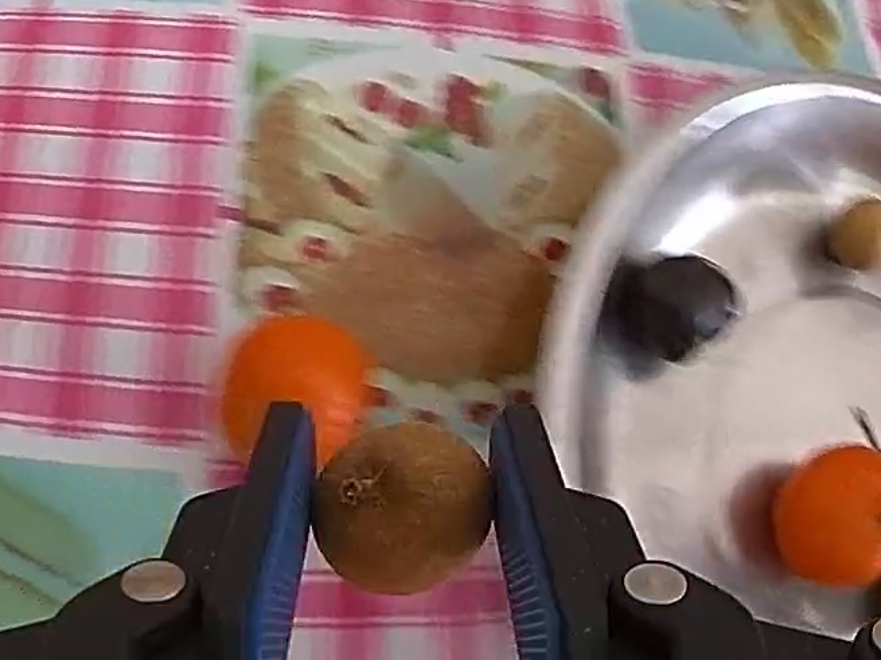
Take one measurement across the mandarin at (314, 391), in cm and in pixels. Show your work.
Real size: about 3.4 cm
Opposite edges: (220, 385), (377, 395)
Apparent size = sqrt((377 - 220)^2 + (395 - 385)^2) = 157 px
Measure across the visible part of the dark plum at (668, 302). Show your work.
Real size: about 3.1 cm
Opposite edges: (628, 342), (709, 262)
Apparent size = sqrt((709 - 628)^2 + (342 - 262)^2) = 114 px
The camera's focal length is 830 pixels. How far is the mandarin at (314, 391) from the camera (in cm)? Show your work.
Depth = focal length * real size / apparent size = 830 * 3.4 / 157 = 18.0 cm
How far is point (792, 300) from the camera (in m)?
0.235
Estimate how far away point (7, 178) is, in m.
0.206
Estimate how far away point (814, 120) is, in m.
0.234
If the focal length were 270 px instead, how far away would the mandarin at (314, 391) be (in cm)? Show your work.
Depth = focal length * real size / apparent size = 270 * 3.4 / 157 = 5.8 cm
